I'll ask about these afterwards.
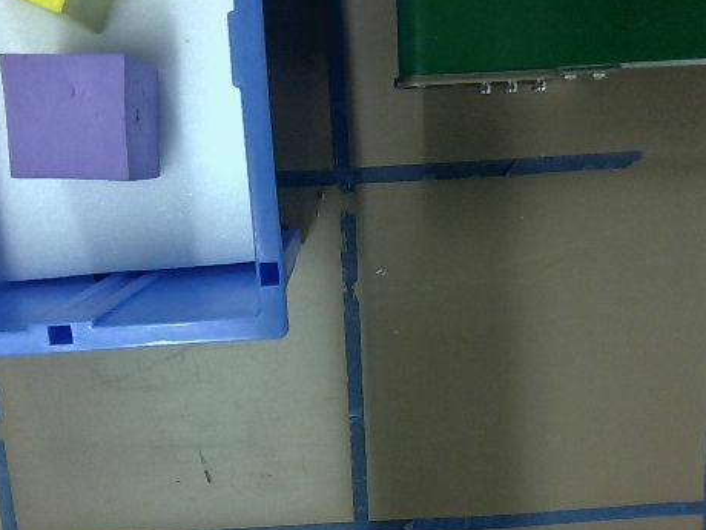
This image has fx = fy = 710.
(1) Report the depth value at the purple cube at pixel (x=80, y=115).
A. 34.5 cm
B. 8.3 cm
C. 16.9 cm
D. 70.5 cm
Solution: A
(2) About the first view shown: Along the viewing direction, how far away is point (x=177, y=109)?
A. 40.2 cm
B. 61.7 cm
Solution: A
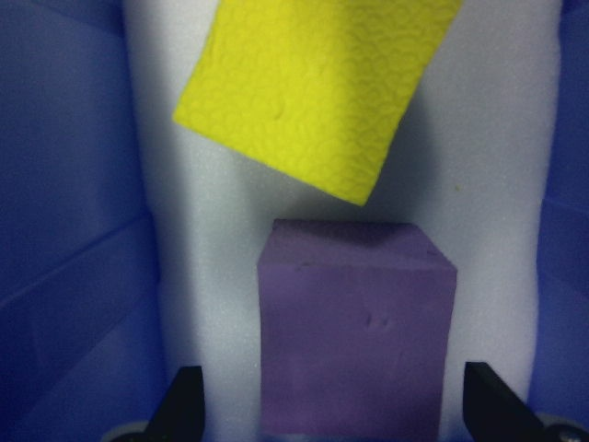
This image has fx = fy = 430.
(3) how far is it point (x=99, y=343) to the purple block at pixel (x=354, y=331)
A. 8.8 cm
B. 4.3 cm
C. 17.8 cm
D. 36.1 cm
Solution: A
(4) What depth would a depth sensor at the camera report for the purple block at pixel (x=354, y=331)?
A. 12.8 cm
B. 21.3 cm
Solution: A
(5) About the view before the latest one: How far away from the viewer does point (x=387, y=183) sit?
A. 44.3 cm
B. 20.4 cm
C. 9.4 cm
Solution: A
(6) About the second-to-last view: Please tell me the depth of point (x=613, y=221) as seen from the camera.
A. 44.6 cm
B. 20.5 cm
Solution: A
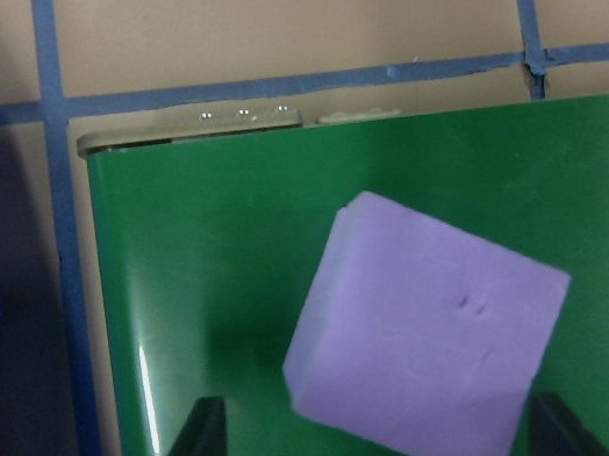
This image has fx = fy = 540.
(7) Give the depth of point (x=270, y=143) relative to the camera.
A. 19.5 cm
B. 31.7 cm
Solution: A
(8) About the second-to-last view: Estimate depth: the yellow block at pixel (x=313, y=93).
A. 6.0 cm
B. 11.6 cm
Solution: B
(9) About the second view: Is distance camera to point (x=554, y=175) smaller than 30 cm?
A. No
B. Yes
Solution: B
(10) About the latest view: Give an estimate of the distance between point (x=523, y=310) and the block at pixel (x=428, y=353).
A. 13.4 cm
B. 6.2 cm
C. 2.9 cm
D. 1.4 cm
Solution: C
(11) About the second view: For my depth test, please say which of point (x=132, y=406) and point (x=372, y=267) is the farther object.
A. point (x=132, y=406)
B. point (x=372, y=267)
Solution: A
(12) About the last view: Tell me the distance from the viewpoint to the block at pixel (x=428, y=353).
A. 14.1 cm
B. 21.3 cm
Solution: A
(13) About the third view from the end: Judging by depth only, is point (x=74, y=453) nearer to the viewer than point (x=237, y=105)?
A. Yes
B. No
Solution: B
